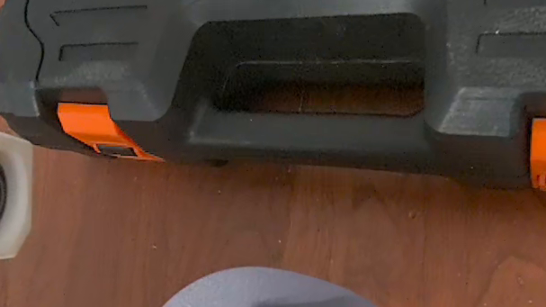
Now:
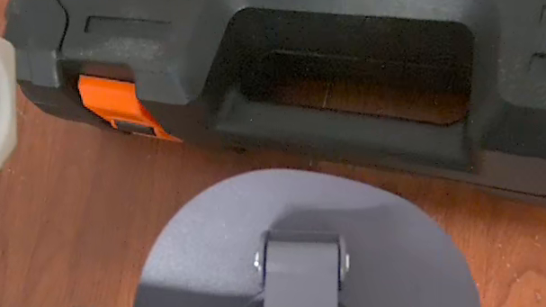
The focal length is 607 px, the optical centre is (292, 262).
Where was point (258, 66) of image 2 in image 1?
[226, 77]
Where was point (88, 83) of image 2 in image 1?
[67, 110]
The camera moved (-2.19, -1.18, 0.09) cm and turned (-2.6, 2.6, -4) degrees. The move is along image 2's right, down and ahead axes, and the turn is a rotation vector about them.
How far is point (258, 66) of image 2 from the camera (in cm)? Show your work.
Match in image 1: (226, 77)
Lens distortion: small, but non-square pixels can throw off triangulation
Depth: about 28.7 cm
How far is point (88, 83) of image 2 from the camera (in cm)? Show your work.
Match in image 1: (67, 110)
Lens distortion: small, but non-square pixels can throw off triangulation
Depth: about 28.2 cm
